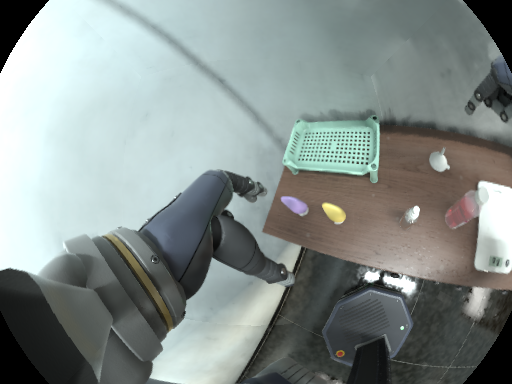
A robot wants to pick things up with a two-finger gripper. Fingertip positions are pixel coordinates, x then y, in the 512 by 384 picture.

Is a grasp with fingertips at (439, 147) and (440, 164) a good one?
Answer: Yes

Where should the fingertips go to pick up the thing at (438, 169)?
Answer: [[434, 149], [448, 160]]

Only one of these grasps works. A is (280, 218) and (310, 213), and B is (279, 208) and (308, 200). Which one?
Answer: B

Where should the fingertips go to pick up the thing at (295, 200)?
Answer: [[291, 212], [294, 194]]

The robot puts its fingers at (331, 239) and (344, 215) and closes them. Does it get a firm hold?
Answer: No

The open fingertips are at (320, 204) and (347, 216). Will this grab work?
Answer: Yes

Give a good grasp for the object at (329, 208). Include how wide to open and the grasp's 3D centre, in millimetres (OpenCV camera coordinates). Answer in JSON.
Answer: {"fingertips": [[329, 219], [336, 203]], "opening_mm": 38, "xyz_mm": [170, 43, 347]}

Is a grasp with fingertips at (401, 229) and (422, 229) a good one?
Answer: No

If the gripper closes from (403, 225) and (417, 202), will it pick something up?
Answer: Yes

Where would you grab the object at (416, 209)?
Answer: [[405, 207], [418, 222]]

